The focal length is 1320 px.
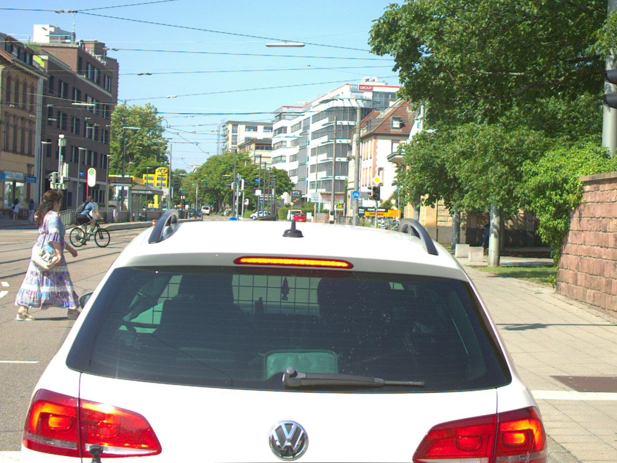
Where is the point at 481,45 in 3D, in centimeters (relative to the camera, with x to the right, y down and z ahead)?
(353, -377, 2692)

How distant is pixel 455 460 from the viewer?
3691mm

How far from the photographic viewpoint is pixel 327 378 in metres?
3.83

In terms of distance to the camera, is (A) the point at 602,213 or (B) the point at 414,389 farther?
(A) the point at 602,213

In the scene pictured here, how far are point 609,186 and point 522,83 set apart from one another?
30.2ft

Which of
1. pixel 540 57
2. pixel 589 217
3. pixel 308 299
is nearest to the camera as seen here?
pixel 308 299

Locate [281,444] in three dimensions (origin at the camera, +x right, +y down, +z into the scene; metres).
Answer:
(-0.07, 0.57, 3.55)

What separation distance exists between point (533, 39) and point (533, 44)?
92mm

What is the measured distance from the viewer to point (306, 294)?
391 cm

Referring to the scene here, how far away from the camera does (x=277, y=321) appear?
3.77 metres

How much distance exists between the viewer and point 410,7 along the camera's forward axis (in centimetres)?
2804

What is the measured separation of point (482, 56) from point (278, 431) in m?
22.2

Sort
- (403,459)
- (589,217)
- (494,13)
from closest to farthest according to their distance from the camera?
(403,459)
(589,217)
(494,13)

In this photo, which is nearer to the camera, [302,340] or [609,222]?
[302,340]

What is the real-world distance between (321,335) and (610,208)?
1688cm

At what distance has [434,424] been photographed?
372cm

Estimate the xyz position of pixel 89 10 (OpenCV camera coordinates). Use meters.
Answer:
(-4.57, -4.59, 27.62)

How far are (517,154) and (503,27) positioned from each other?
12.7m

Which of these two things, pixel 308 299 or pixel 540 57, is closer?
pixel 308 299

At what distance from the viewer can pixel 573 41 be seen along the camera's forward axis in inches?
1199

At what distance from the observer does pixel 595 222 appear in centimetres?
2093

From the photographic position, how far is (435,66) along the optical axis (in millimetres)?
27445

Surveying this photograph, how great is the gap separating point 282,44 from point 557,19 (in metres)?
30.9
